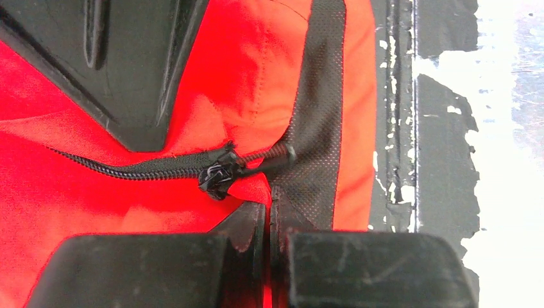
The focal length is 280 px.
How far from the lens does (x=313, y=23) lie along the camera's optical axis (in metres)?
0.199

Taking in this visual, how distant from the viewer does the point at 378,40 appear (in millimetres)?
209

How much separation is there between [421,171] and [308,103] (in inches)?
3.75

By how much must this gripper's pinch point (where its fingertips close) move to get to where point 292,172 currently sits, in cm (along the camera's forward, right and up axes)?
(4.8, 1.7, 0.6)

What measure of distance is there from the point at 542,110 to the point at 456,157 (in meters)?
0.069

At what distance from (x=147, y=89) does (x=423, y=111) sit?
0.619 feet

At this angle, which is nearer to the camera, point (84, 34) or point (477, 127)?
point (84, 34)

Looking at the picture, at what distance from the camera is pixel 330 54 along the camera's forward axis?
20.2 cm

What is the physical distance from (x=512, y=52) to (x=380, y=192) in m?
0.140

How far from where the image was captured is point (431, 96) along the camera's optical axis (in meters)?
0.201

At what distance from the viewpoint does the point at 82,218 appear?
186 millimetres

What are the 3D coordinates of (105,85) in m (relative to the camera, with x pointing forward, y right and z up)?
(0.079, -0.048, 0.020)

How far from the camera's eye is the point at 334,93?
20.2 cm

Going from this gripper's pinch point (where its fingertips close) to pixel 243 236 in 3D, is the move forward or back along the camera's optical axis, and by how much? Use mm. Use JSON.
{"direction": "back", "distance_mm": 73}

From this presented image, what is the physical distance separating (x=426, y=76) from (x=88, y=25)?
21.0cm

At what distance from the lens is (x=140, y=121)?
0.297ft

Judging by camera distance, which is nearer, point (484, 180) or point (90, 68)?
point (90, 68)

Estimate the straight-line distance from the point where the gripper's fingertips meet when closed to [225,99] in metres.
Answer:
0.060

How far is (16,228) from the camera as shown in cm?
17.7

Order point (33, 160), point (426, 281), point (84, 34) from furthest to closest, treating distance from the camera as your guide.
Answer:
point (33, 160) > point (84, 34) > point (426, 281)

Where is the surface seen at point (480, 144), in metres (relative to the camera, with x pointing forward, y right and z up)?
(0.197, 0.150, 0.008)

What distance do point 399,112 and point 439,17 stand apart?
0.254 ft

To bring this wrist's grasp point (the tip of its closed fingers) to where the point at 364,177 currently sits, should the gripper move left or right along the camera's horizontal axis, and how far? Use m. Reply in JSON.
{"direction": "right", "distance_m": 0.068}

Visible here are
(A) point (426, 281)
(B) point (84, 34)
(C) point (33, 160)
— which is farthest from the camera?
(C) point (33, 160)

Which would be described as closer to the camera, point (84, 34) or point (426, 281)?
point (426, 281)

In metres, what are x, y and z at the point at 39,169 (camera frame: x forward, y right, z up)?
(0.178, -0.151, -0.009)

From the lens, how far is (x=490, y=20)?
7.91 inches
